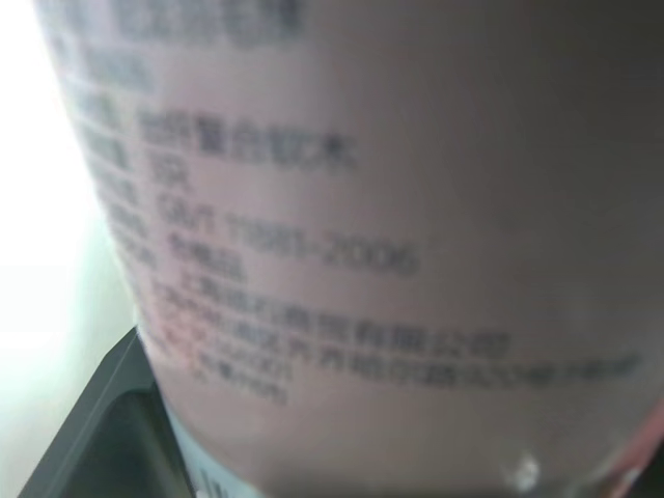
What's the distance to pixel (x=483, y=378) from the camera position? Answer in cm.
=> It's roughly 4.5 cm from the lens.
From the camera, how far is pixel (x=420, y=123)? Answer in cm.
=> Approximately 3.3 cm.
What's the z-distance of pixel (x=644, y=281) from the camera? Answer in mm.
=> About 38 mm.
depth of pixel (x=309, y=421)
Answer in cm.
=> It's 5.5 cm away.
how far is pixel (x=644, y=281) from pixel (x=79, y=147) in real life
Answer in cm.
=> About 6.7 cm.
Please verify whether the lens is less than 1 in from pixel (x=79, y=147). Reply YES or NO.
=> NO
